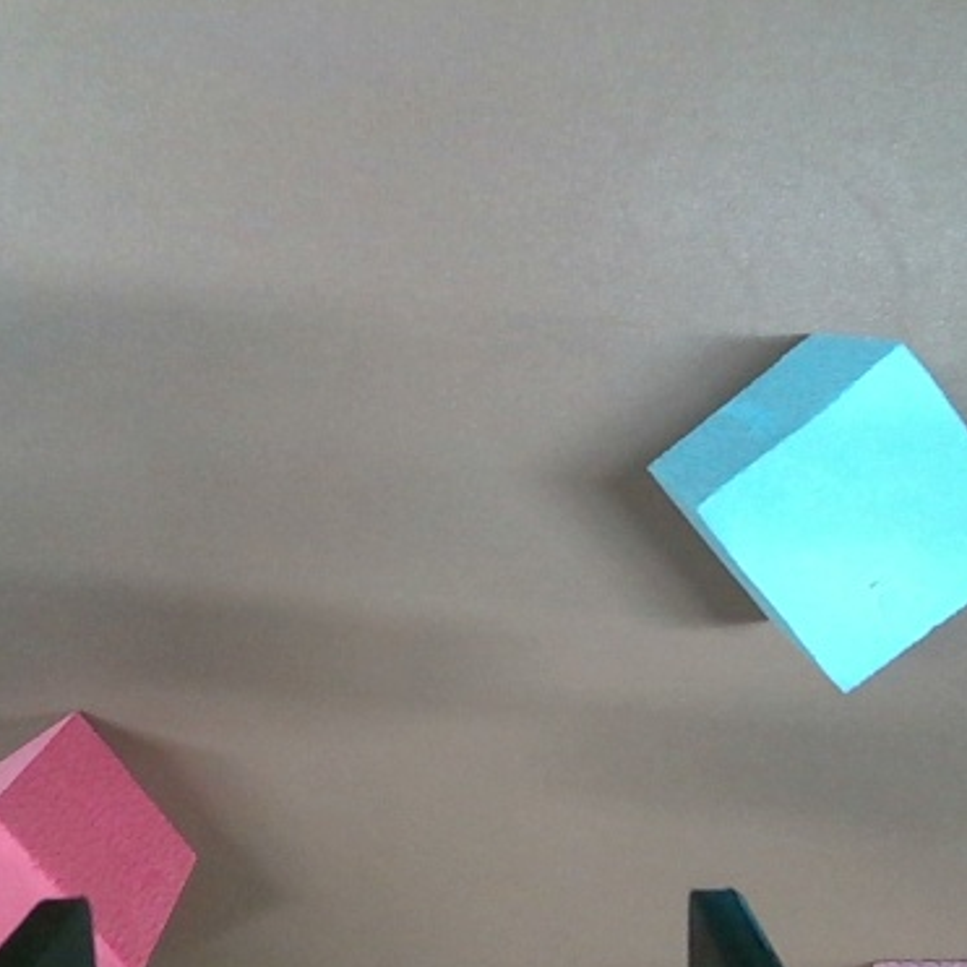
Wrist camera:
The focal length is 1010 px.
Suppose a gust pushed the small pink block at column 53, row 822 leftward in the camera's view. Would that bring it nearer to the light blue block at column 840, row 488 side to side?
Options: yes | no
no
Camera's view: is leftward or rightward the way to push the small pink block at column 53, row 822 so it ends up touching the light blue block at column 840, row 488?
Options: leftward | rightward
rightward
